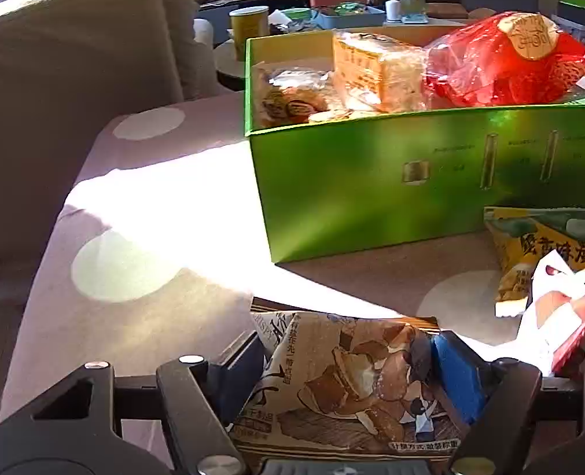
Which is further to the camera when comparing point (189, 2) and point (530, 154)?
point (189, 2)

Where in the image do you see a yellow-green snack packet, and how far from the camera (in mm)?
(523, 248), 172 mm

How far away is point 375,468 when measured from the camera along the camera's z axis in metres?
0.059

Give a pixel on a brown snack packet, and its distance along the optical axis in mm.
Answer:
(346, 385), 128 mm

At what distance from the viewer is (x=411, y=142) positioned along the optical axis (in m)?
0.178

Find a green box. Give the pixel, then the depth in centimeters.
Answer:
(404, 177), 18.8 centimeters

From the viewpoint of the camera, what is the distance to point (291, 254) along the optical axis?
0.684 feet

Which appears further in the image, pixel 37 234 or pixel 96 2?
pixel 37 234

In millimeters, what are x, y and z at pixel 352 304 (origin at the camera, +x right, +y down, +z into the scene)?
(26, 29, 185)

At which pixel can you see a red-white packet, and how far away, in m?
(566,316), 0.114 m

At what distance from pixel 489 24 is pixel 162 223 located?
25.5 cm

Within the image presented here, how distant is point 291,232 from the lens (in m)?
0.201

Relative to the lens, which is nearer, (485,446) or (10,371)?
(485,446)

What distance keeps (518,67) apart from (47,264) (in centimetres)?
32.1

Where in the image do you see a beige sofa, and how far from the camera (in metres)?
(28, 55), 0.393 metres

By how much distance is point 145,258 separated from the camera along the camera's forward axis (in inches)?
8.91

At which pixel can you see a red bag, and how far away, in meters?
(508, 61), 0.239 meters

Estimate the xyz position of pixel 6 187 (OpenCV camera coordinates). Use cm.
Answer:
(-44.2, -7.6, 55.8)

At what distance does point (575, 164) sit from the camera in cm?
19.1

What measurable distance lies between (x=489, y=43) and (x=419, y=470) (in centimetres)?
26.3

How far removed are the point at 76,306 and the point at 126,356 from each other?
0.050 meters

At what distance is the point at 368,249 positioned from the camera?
0.212 m

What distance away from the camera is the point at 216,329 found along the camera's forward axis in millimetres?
182
